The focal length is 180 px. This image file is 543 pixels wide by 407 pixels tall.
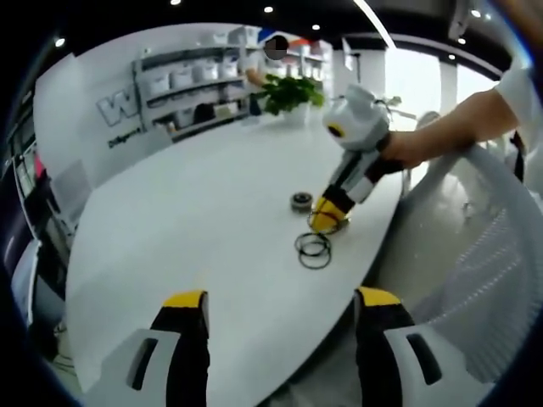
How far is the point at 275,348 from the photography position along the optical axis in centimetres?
14.1

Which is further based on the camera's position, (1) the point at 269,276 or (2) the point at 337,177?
(2) the point at 337,177

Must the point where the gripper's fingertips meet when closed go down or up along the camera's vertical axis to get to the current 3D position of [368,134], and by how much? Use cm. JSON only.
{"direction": "up", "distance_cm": 14.3}

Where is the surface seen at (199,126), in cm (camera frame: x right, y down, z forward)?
(-98.5, -103.5, 197.1)

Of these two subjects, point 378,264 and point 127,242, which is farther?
point 127,242

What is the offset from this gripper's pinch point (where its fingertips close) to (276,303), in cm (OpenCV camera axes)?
(-0.5, 4.9, 6.8)

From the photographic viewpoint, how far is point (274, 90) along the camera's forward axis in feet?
2.47

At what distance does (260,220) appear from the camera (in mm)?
303

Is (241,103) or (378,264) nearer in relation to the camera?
(378,264)

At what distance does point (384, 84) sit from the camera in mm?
3334

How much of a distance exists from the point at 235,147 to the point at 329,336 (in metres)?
0.67

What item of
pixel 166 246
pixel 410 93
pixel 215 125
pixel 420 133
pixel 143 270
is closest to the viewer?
pixel 420 133

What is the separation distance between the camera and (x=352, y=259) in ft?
0.72

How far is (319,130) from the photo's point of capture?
0.79 metres

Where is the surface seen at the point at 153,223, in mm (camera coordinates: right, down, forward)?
(-266, 32, 322)

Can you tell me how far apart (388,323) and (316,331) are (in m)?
0.12

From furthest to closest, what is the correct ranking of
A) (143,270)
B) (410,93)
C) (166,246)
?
(410,93), (166,246), (143,270)

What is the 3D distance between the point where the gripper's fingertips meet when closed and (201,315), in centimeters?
5.8

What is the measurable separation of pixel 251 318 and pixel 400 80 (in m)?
5.47

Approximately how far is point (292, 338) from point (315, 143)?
60.5 centimetres

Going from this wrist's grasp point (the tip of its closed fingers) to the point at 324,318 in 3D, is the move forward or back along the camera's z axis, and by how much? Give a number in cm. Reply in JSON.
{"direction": "forward", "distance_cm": 4.7}

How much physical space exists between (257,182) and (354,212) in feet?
0.73

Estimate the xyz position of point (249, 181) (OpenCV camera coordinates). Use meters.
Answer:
(-0.065, -0.063, 0.418)

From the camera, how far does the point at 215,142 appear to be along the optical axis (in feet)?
2.54

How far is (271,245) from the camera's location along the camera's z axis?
10.10 inches

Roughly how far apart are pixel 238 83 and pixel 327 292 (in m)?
3.25

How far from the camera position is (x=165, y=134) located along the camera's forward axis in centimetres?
105.5
